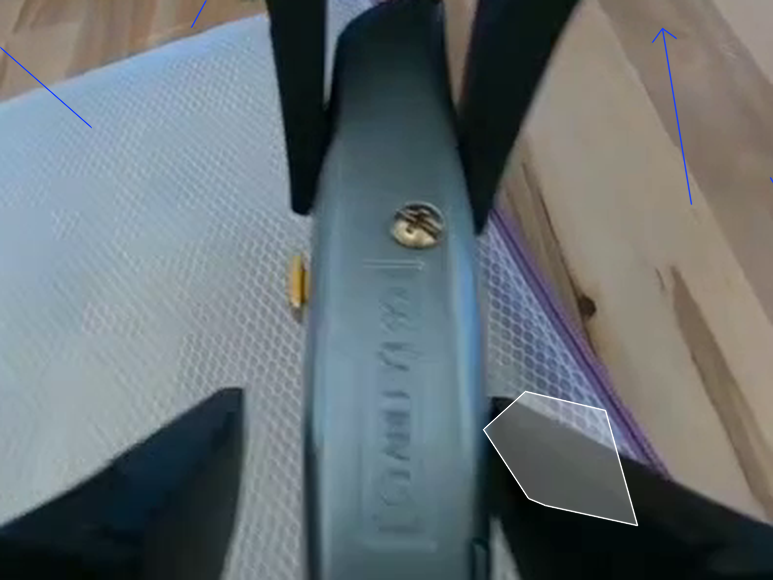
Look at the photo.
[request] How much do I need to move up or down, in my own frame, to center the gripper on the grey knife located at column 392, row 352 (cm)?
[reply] 1.8 up
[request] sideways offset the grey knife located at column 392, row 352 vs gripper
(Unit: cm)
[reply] 0.3 to the right
